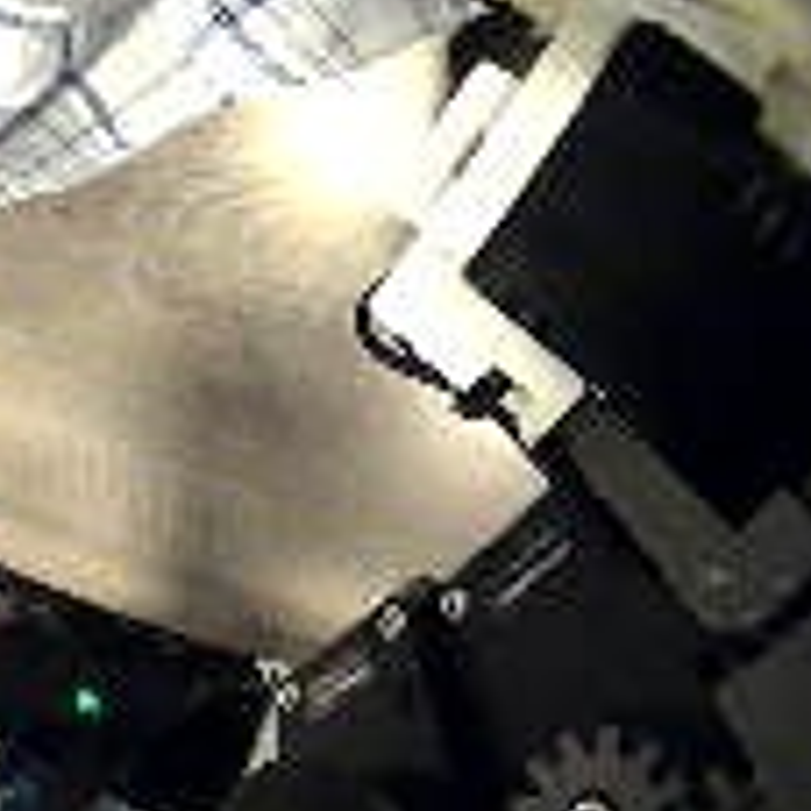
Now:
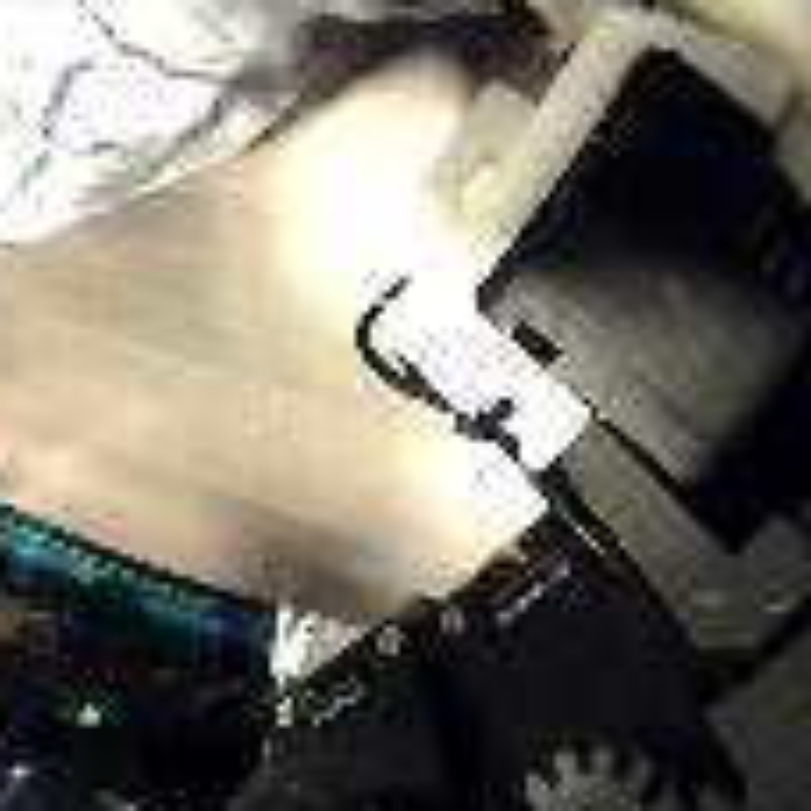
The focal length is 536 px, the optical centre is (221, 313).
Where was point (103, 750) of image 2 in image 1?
[99, 749]
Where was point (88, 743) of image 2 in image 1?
[85, 741]
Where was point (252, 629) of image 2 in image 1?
hidden
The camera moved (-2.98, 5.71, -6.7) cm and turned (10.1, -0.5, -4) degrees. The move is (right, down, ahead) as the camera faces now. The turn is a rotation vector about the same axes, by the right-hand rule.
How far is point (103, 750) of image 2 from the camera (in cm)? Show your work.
Same point in image 1: (99, 749)
Lens distortion: too large to triangulate
Depth by eye: about 38.4 cm
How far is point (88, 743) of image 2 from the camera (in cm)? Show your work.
Same point in image 1: (85, 741)
Lens distortion: too large to triangulate
Depth by eye: about 38.8 cm
